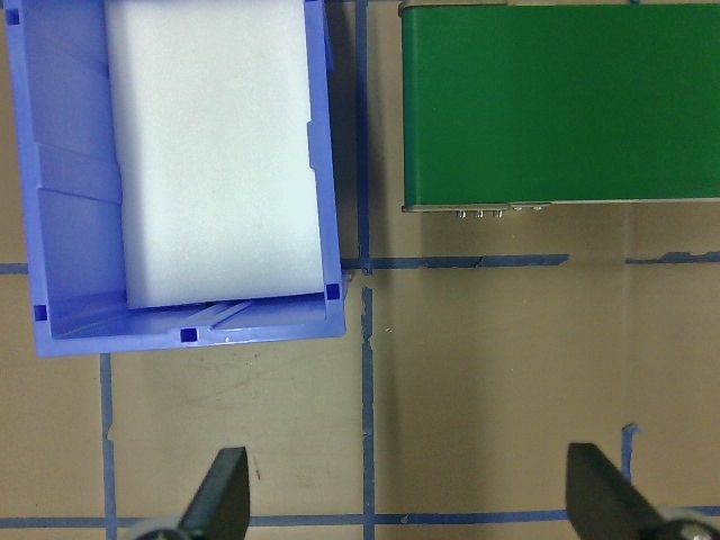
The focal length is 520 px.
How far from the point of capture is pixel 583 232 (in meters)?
0.47

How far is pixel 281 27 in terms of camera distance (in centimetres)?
43.0

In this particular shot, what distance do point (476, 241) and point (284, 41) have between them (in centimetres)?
23.7

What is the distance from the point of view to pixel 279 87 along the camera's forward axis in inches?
17.01

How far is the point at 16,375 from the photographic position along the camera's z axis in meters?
0.48

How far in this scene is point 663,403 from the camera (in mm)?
475

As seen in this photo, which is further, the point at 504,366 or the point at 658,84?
the point at 504,366

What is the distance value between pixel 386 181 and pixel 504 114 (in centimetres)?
12.0

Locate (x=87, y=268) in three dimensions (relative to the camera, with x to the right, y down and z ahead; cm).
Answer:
(-20.5, -0.2, 38.5)

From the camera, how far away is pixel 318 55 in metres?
0.33

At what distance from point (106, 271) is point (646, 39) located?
1.482 feet

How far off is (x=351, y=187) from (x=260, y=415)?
8.89 inches

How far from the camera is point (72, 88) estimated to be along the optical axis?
1.251 feet

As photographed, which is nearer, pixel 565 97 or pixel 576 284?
pixel 565 97

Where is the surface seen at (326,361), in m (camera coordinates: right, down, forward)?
(-0.035, 0.084, 0.477)

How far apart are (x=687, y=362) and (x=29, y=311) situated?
0.60 m

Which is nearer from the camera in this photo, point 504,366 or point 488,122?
point 488,122

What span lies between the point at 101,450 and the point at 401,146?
39.4 cm

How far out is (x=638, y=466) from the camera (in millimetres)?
478

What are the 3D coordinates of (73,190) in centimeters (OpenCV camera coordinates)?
(-20.9, -5.7, 37.3)

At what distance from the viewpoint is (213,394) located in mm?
480
